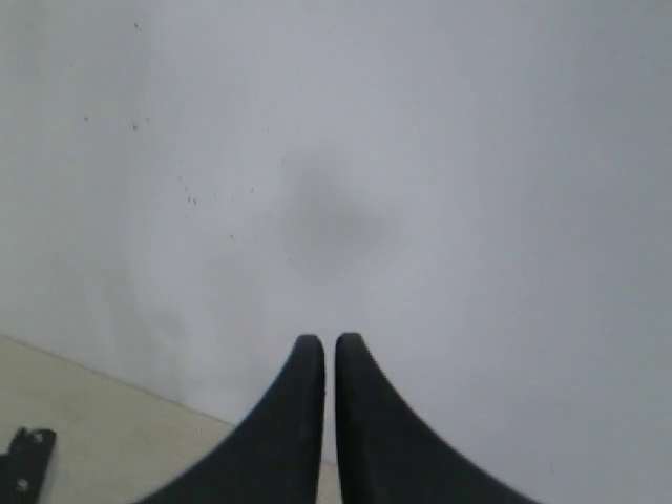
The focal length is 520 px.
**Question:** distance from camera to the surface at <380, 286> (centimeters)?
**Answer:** 61.4 cm

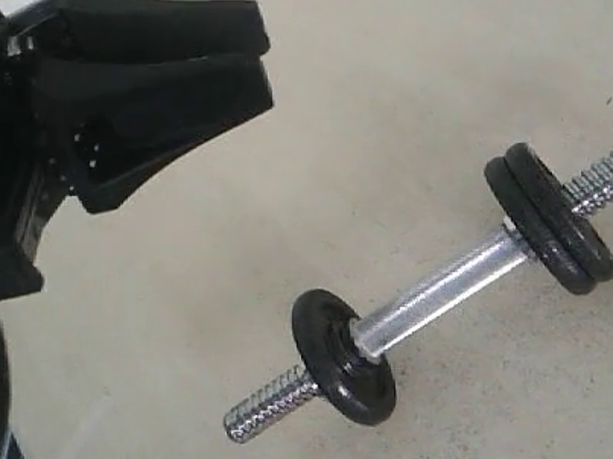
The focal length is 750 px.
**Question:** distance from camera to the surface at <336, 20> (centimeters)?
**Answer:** 71.1 cm

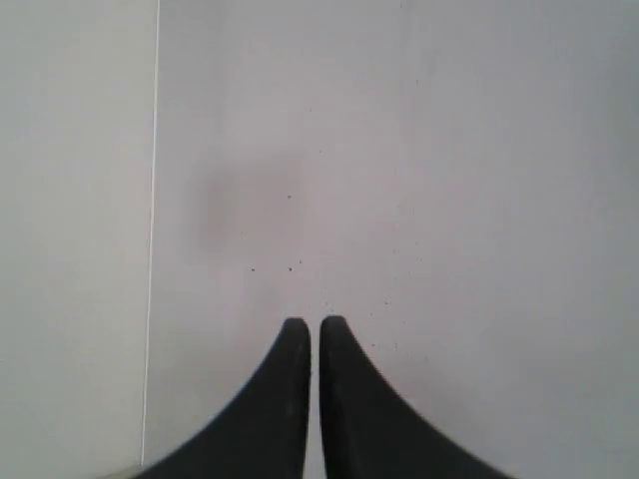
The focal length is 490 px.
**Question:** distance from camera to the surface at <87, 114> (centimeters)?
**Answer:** 103.0 cm

